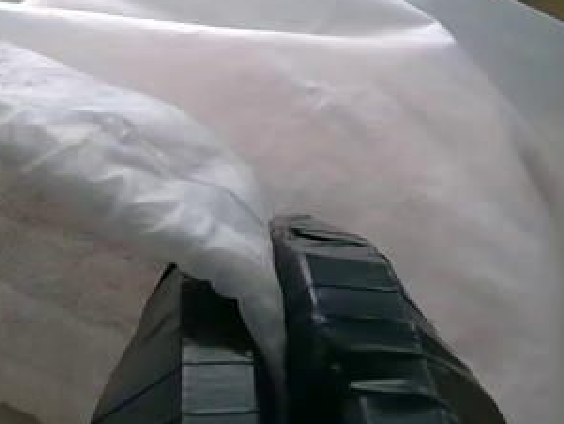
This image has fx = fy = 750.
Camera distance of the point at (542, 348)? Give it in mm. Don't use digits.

One hundred twenty-five millimetres

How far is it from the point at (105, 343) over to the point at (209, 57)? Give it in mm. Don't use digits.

Fifty-seven millimetres

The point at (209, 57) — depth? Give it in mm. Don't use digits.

One hundred forty-one millimetres

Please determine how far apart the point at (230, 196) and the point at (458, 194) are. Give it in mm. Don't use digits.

Sixty-nine millimetres

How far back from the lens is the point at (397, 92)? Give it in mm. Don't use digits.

One hundred forty-seven millimetres

